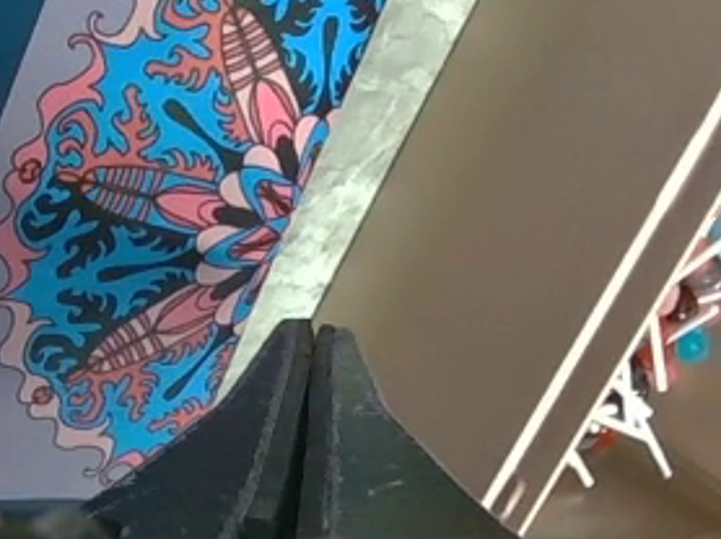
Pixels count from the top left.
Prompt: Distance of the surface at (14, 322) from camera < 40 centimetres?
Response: yes

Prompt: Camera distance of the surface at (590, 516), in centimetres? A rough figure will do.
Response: 30

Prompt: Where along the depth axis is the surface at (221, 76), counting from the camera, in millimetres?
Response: 154

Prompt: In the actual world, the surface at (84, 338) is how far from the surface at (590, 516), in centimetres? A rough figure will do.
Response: 18

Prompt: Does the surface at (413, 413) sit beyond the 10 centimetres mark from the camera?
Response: yes

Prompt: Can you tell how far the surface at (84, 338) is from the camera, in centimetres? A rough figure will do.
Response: 16

